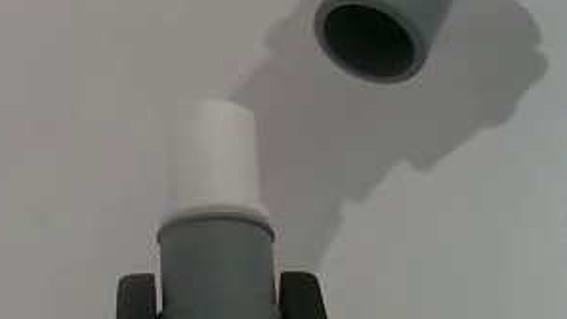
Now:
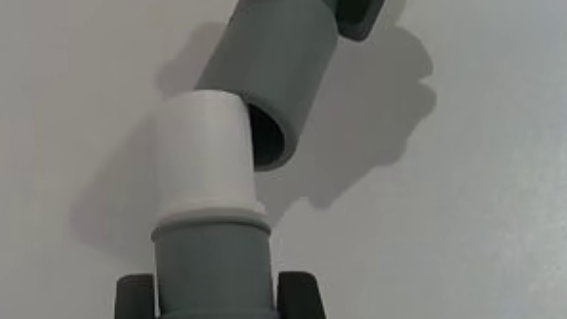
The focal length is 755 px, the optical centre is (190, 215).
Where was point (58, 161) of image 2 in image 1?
[162, 116]
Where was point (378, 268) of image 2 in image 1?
[479, 232]
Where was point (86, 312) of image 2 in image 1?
hidden
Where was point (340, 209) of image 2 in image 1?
[442, 172]
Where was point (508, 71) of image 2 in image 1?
out of view
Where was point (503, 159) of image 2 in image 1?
out of view
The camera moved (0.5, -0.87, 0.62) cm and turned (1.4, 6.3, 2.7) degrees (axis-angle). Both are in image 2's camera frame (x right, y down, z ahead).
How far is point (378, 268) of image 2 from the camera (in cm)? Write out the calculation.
Same point in image 1: (479, 232)
Lens distortion: small
Corrected for the turn = (479, 232) rotated by (-1.4, -6.3, -2.7) degrees = (388, 238)
Disparity in y = 238 − 268 = -30 px
Pixels from centre = 238 − 215 = 23 px
Depth = (focal length × move down − pixels from centre × move ahead) / disparity = (755 × (-0.87) − 23 × 0.62) / (-30) = (-656.85 − 14.26) / (-30) = -671.11 / (-30) = 22.4 cm
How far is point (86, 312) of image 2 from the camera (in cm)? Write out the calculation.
Same point in image 1: hidden, so can't triangulate
Depth ≈ 23.3 cm
